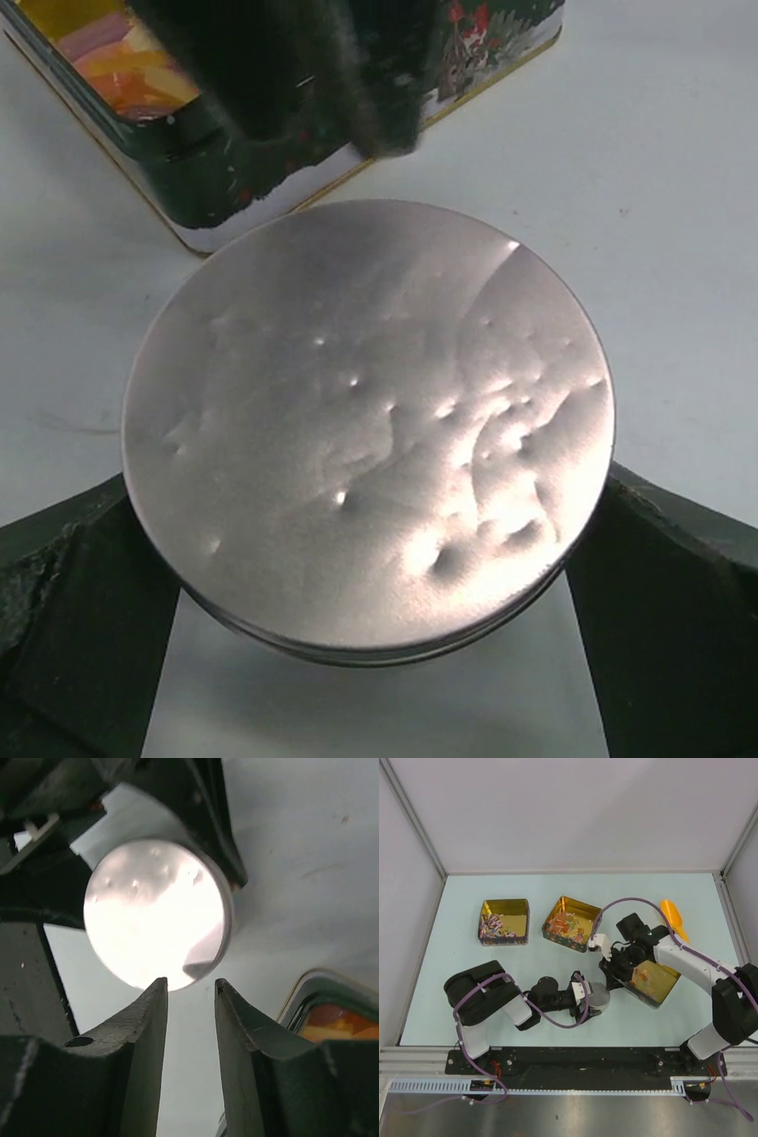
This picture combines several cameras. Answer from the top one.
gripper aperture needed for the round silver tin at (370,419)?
7.7 cm
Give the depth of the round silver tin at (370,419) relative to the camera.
9.7 cm
